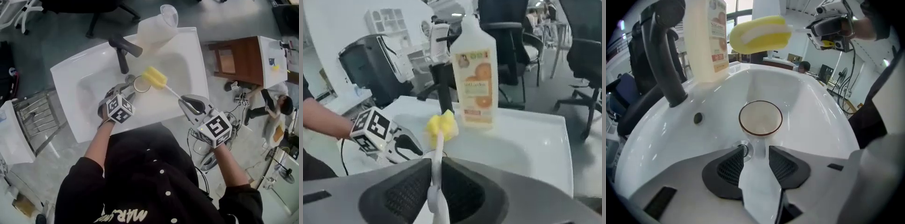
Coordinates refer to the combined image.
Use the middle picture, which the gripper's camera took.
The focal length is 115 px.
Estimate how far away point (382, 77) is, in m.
1.410
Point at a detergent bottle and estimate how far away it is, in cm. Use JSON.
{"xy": [475, 87], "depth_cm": 25.8}
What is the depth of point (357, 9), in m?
1.814
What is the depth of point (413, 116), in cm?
46.3
